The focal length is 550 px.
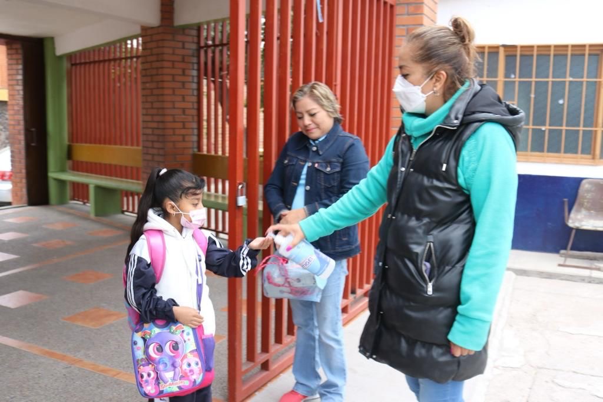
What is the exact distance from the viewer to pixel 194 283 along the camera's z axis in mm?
2295

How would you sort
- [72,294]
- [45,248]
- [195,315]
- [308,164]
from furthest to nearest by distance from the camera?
[45,248], [72,294], [308,164], [195,315]

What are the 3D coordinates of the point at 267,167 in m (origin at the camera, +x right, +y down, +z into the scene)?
(-0.21, -0.20, 3.29)

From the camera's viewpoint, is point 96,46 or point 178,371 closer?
point 178,371

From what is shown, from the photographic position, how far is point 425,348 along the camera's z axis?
6.08ft

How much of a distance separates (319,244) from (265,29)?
1.26 metres

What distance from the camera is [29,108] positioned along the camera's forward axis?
9953mm

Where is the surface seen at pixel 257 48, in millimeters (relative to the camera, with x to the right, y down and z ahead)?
(-243, -845, 3037)

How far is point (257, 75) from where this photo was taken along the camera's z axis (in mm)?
3033

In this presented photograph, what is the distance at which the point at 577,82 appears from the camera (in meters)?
7.07

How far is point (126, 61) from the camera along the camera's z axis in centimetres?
886

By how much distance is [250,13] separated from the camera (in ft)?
9.92

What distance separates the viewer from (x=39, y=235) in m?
7.60

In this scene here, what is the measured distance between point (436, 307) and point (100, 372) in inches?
99.7

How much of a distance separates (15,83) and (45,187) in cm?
193

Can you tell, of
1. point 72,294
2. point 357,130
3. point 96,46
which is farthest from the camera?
point 96,46

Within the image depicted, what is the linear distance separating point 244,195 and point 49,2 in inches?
190

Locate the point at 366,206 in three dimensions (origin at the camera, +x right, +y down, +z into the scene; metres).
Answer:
(0.28, 0.02, 2.33)

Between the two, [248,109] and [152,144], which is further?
[152,144]

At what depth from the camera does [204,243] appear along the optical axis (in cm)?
251

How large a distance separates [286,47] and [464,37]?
1.53 m

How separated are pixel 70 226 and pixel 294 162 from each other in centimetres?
626

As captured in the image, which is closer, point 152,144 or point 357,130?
point 357,130
